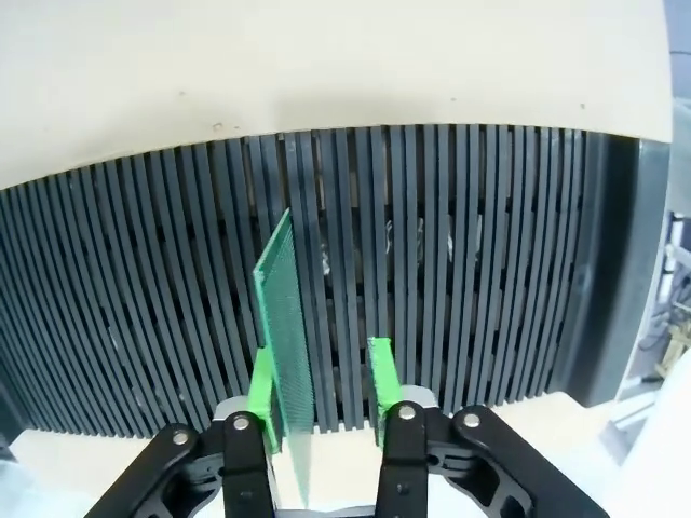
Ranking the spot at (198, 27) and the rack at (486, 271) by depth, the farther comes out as the rack at (486, 271).
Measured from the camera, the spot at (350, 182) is 18.1 cm away.
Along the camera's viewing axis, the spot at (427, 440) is 9.5 cm out.
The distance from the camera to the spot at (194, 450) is 8.8 cm.
